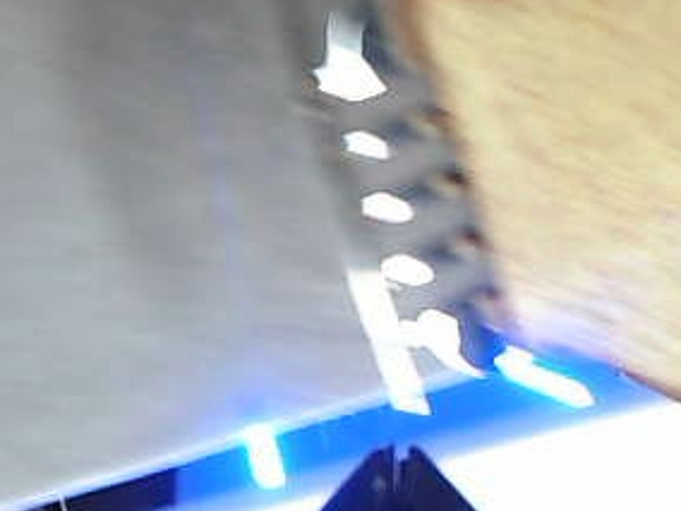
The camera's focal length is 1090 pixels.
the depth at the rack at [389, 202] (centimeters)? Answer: Roughly 31.2 centimeters from the viewpoint.
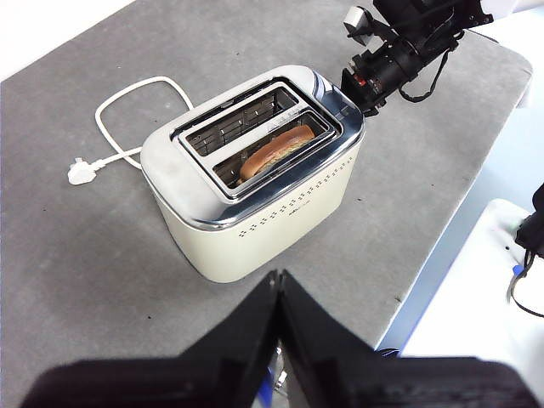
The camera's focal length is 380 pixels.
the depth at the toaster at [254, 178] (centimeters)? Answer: Roughly 39.1 centimeters from the viewpoint.
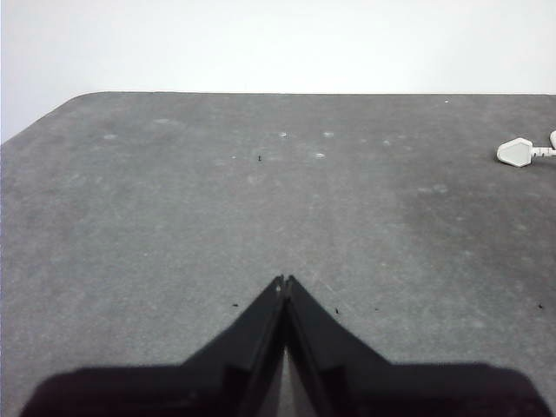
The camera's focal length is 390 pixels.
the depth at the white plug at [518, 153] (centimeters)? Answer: Roughly 46.4 centimeters from the viewpoint.
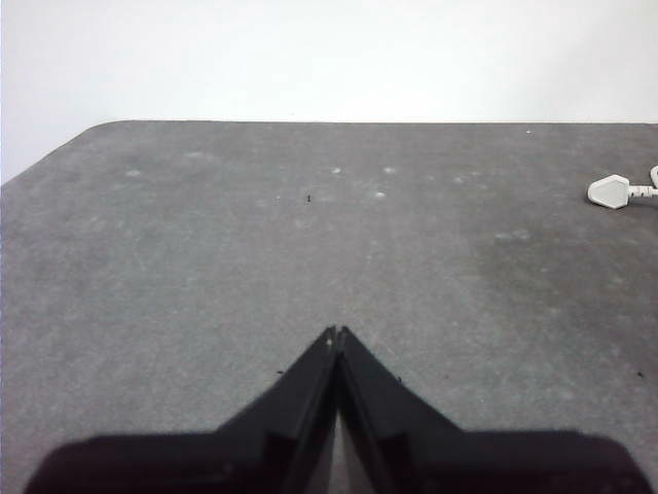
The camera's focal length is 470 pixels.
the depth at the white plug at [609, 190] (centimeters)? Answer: Roughly 46.9 centimeters from the viewpoint.
